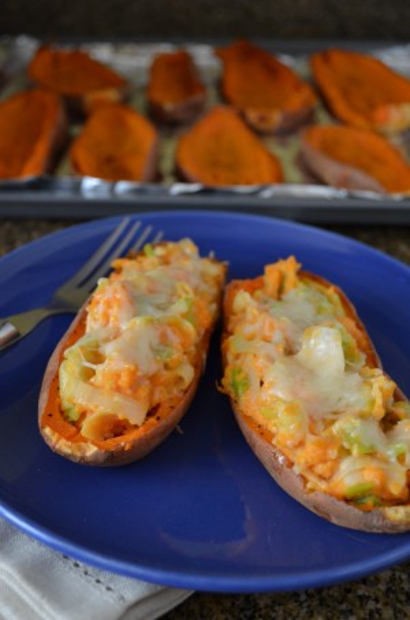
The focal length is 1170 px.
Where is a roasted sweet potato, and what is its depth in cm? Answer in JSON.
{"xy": [131, 357], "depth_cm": 57.7}
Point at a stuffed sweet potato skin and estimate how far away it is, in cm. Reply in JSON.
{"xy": [134, 435], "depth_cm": 56.2}
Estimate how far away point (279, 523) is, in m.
0.549
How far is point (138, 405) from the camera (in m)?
0.567
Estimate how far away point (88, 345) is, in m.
0.589
